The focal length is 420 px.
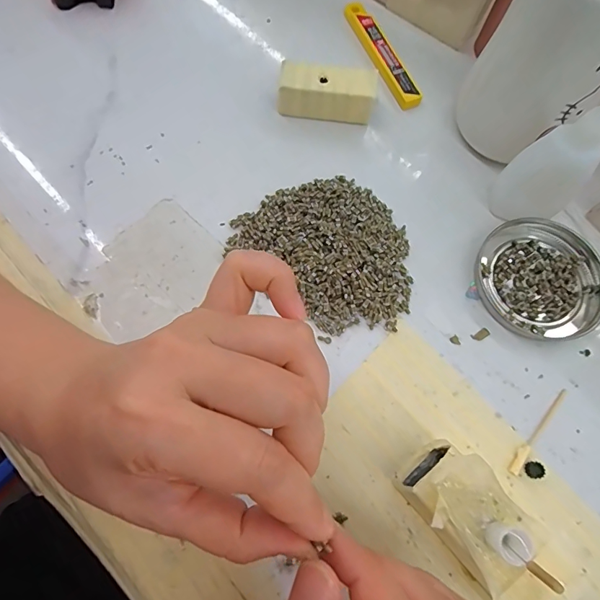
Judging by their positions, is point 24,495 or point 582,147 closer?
point 582,147

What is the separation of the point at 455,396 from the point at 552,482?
6.6cm

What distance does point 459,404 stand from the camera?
23.8cm

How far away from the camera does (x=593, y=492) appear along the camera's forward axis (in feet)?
0.736

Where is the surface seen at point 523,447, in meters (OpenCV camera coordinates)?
(0.123, 0.081, 0.230)

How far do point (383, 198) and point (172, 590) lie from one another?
0.822 feet

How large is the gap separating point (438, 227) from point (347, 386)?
0.122 meters

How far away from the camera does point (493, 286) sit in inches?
10.31

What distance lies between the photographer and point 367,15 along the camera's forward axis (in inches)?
12.82

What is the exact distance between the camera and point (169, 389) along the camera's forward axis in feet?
0.408

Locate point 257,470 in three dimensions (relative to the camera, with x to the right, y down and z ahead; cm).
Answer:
(-1.2, 5.0, 12.2)

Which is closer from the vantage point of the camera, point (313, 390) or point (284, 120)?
point (313, 390)

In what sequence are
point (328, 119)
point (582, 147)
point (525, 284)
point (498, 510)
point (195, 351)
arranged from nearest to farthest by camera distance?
point (195, 351)
point (498, 510)
point (582, 147)
point (525, 284)
point (328, 119)

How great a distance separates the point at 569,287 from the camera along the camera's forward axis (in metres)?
0.261

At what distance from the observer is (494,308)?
10.14 inches

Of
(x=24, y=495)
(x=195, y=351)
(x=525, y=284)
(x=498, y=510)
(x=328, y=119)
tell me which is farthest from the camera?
(x=24, y=495)

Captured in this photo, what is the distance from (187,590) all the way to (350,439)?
10.7cm

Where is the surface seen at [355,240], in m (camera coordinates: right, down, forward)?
(0.035, -0.037, 0.263)

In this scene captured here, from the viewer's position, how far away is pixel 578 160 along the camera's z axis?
22.7 cm

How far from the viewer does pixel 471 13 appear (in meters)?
0.299

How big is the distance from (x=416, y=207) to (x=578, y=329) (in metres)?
0.124

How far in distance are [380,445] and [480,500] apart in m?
0.055

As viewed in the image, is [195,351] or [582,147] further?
[582,147]
